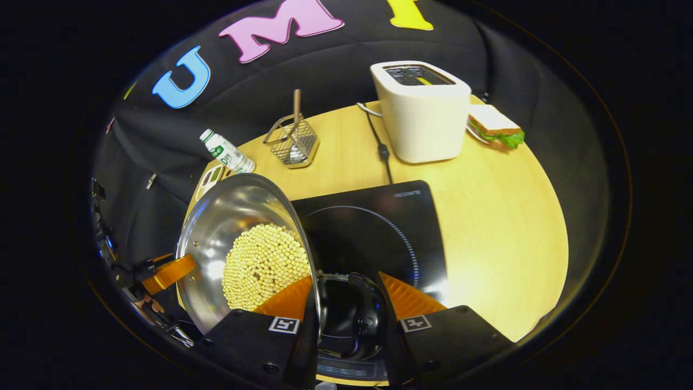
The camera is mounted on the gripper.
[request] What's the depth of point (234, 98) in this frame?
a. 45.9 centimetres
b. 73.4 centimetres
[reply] a. 45.9 centimetres
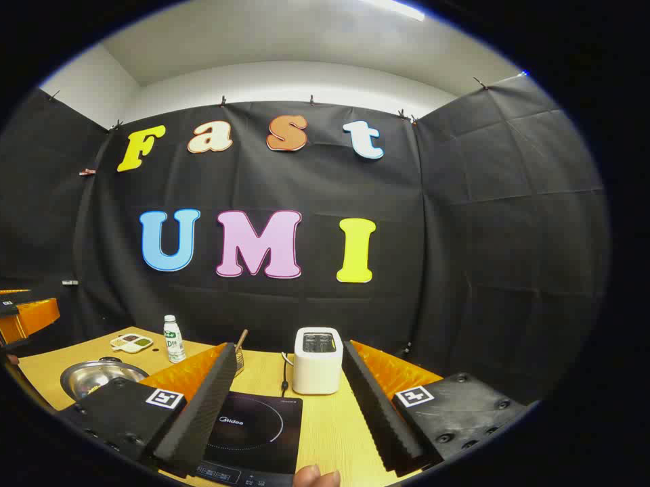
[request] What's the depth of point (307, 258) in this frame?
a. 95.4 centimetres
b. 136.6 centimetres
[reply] a. 95.4 centimetres
